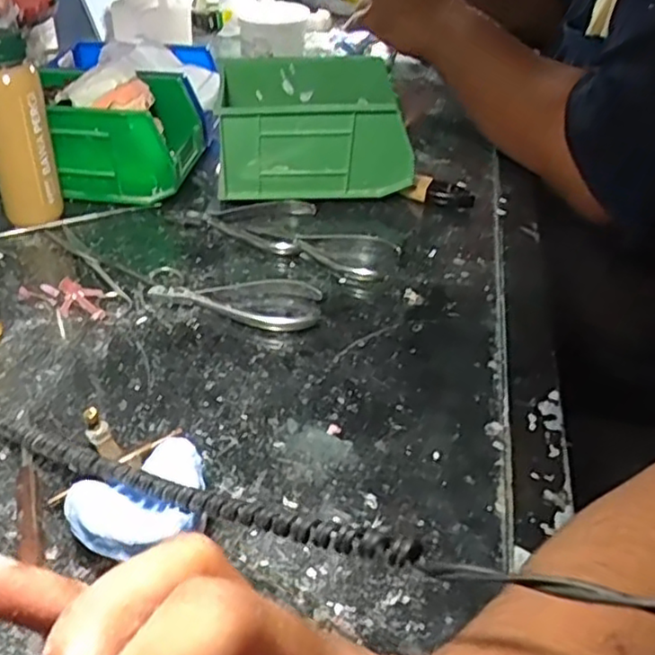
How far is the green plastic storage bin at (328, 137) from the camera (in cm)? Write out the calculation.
Edge pixels: (219, 137), (409, 138)
True span parallel to the image plane ~ 17.4 cm
Span in the image = sqrt((409 - 219)**2 + (138 - 137)**2) = 190 px
Focal length ~ 680 px
Depth = focal length * true span / span in the image = 680 * 17.4 / 190 = 62.3 cm
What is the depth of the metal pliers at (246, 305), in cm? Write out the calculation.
Edge pixels: (149, 294), (322, 294)
True span parallel to the image plane ~ 12.7 cm
Span in the image = 322 - 149 = 173 px
Depth = focal length * true span / span in the image = 680 * 12.7 / 173 = 49.9 cm
